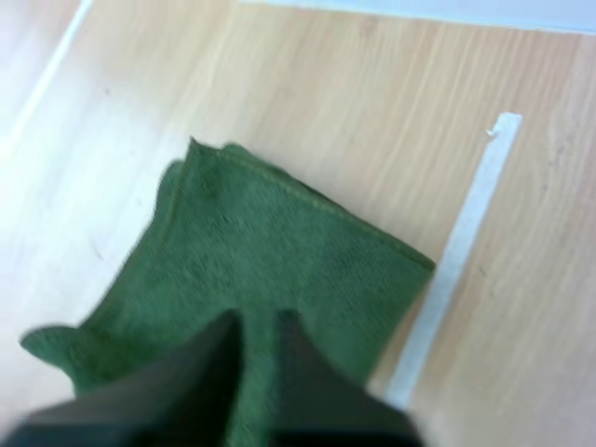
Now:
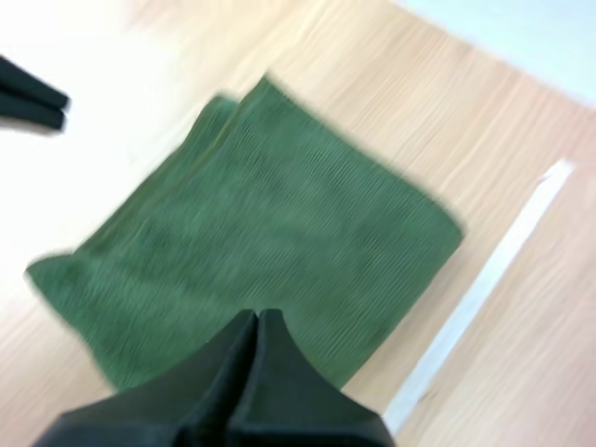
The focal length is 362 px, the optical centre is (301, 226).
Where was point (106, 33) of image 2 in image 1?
[60, 180]
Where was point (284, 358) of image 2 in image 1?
on the gripper
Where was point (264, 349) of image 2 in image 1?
on the gripper
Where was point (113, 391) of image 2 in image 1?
out of view
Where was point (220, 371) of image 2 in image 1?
on the gripper
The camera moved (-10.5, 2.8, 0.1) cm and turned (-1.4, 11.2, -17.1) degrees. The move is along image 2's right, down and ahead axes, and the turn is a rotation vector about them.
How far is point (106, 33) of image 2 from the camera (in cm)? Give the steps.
Same point in image 1: (60, 180)
Lens distortion: small
With the camera's turn undone = (60, 180) rotated by (1.4, -11.2, 17.1) degrees = (-28, 70)
Disparity in x = -28 - 106 = -134 px
Pixels from centre = -28 - 301 = -329 px
Depth = (focal length * move right - pixels from centre * move ahead) / disparity = (362 * (-10.5) - (-329) * 0.1) / (-134) = (-3801 - (-32.9)) / (-134) = -3768.1 / (-134) = 28.1 cm
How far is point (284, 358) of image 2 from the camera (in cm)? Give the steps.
Same point in image 1: it moves with the camera, so can't triangulate
Depth by eye ≈ 8.2 cm
